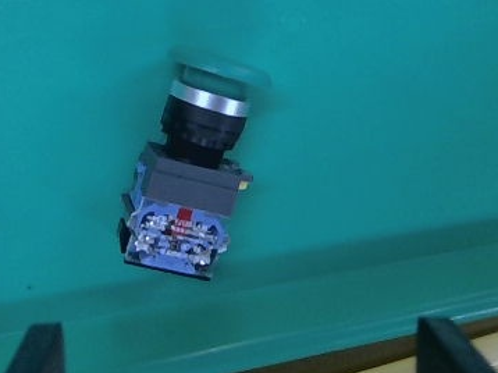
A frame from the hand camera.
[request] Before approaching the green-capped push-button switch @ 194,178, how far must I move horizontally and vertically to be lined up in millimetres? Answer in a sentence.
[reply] Centering the claw on the green-capped push-button switch @ 194,178 means moving it 10 mm to the left and 28 mm up.
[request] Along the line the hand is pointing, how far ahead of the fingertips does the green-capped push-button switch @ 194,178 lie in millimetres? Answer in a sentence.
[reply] The approach-axis offset between the TCP and the green-capped push-button switch @ 194,178 is 57 mm.
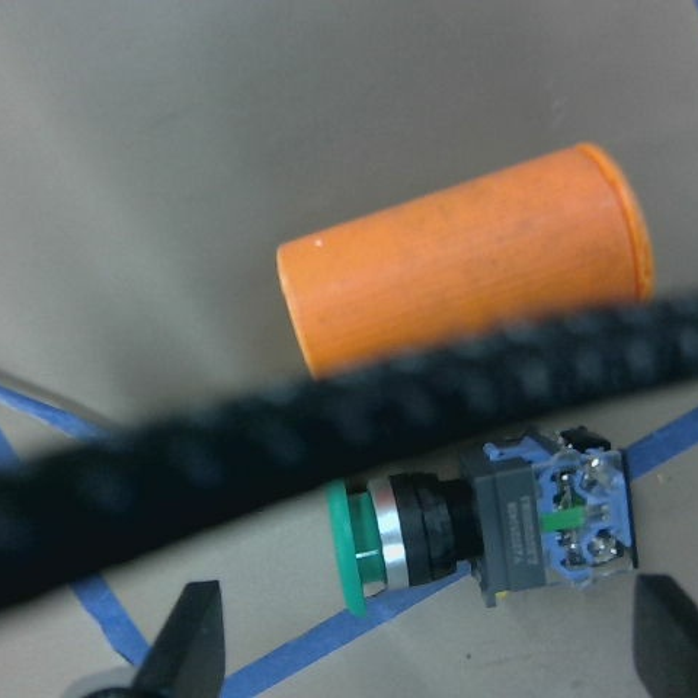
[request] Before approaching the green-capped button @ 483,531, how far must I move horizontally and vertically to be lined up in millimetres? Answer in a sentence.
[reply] Centering the claw on the green-capped button @ 483,531 means moving it 16 mm to the right and 11 mm up.
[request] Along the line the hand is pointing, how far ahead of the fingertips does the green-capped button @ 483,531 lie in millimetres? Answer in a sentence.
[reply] The approach-axis offset between the TCP and the green-capped button @ 483,531 is 12 mm.
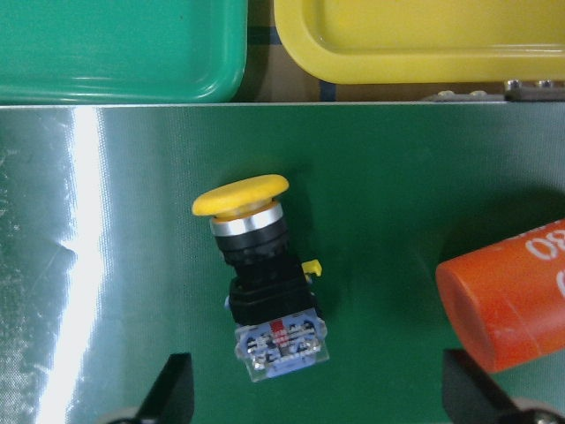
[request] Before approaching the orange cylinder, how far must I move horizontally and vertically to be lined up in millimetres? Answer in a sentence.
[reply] Centering the claw on the orange cylinder means moving it 68 mm to the right and 28 mm up.
